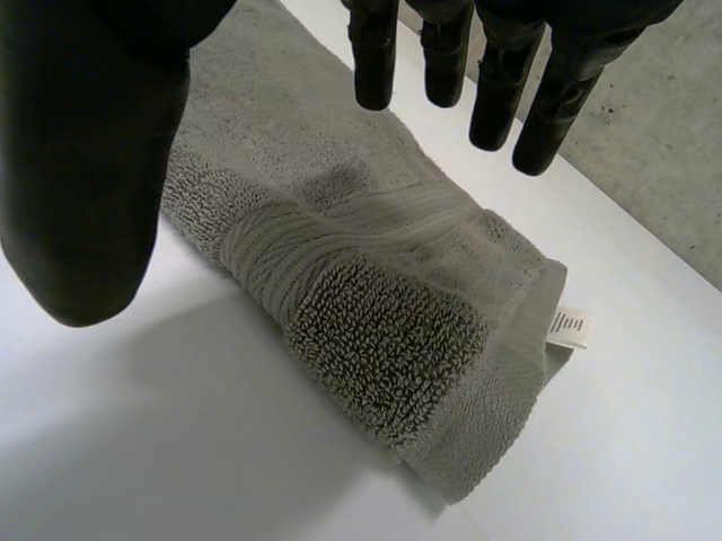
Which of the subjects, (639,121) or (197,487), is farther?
(639,121)

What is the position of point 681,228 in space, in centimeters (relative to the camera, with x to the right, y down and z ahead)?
(39.9, -4.7, 54.0)

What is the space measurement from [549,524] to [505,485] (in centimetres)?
3.0

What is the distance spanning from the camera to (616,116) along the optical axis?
553mm

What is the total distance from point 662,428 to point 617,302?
0.403 feet

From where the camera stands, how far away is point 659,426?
315 mm

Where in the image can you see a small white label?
(566,327)

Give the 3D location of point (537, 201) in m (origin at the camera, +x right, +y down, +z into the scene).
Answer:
(0.191, -0.070, 0.469)

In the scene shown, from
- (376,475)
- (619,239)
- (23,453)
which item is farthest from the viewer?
(619,239)

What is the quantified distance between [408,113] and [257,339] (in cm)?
33.4

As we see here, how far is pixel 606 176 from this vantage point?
577 millimetres

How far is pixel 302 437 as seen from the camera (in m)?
0.204

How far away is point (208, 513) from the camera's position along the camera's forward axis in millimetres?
177

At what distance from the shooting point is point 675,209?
1.771ft

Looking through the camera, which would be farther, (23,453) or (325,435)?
(325,435)

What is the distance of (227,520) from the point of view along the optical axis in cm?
17.7

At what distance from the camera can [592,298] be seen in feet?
1.282

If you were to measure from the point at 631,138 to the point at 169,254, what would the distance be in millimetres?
565
